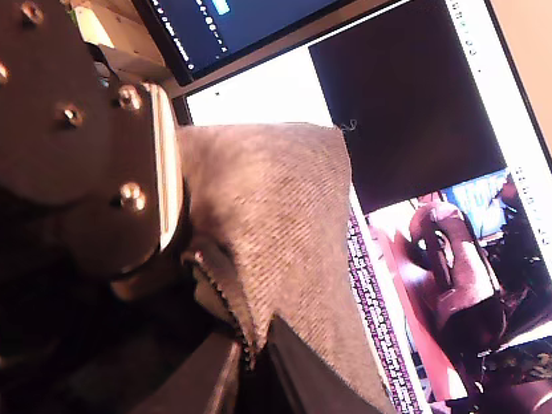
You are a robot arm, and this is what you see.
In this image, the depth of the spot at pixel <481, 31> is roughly 57.1 centimetres.
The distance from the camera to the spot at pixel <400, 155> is 57.6 centimetres.
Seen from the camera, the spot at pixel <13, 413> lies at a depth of 13.9 centimetres.
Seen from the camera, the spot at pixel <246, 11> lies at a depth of 59.2 centimetres.
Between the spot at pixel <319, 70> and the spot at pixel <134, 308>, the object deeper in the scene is the spot at pixel <319, 70>.
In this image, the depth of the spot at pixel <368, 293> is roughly 57.4 centimetres.
